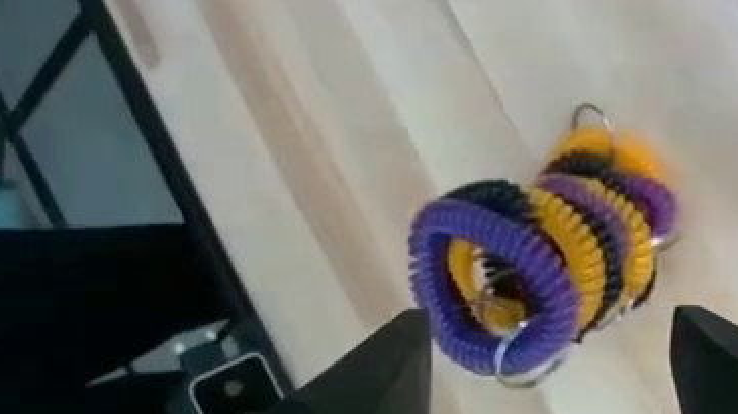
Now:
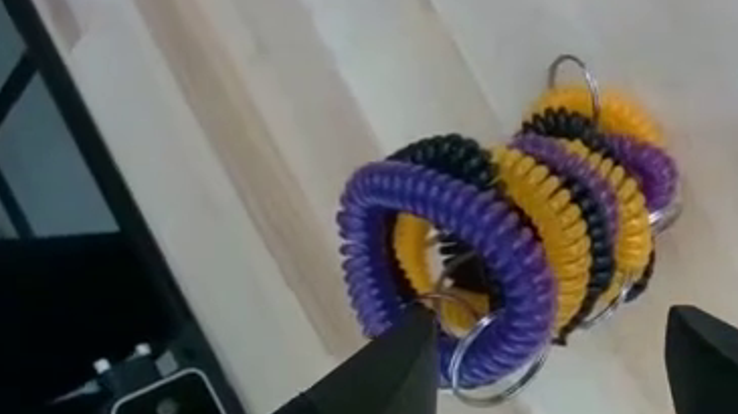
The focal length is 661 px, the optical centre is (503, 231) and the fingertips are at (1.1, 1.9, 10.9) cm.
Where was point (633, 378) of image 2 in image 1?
[635, 371]
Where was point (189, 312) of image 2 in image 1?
[248, 302]
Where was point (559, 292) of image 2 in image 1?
[580, 304]
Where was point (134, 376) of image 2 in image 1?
[206, 358]
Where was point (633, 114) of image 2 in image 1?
[642, 155]
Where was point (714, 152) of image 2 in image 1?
[709, 187]
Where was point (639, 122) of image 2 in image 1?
[647, 162]
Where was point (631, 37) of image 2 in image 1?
[642, 91]
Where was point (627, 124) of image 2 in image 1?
[637, 163]
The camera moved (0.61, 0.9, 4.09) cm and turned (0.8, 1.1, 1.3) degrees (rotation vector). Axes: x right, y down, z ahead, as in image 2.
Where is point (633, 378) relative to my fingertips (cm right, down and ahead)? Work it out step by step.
Same point in image 1: (635, 371)
Lens distortion: small
Corrected for the turn = (635, 371) rotated by (-0.8, -1.1, -1.3) degrees = (625, 377)
Shift in x = 625 - 633 = -8 px, too small to triangulate
Estimated depth ≈ 21.3 cm
Right of the camera = (x - centre x) × depth / focal length = (633 - 503) × 21.3 / 661 = 4.2 cm
Down from the camera = (y - centre y) × depth / focal length = (378 - 231) × 21.3 / 661 = 4.7 cm
From the fingertips = (right, down, depth) - fingertips = (4.2, 4.7, 21.3) - (1.1, 1.9, 10.9) = (3.1, 2.8, 10.4) cm
Between the fingers? no
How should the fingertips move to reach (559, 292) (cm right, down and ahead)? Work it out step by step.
Same point in image 1: (580, 304)
Lens distortion: small
Corrected for the turn = (580, 304) rotated by (-0.8, -1.1, -1.3) degrees = (569, 312)
Shift in y = 312 - 292 = 20 px
Pixels from centre = 312 - 231 = 81 px
Depth = (focal length × move down - pixels from centre × move ahead) / shift = (661 × 0.9 - 81 × 4.09) / 20 = (594.9 - 331.29) / 20 = 263.61 / 20 = 13.2 cm
Right of the camera = (x - centre x) × depth / focal length = (559 - 503) × 13.2 / 661 = 1.1 cm
Down from the camera = (y - centre y) × depth / focal length = (292 - 231) × 13.2 / 661 = 1.2 cm
From the fingertips = (right, down, depth) - fingertips = (1.1, 1.2, 13.2) - (1.1, 1.9, 10.9) = (0.0, -0.7, 2.3) cm
Between the fingers? no
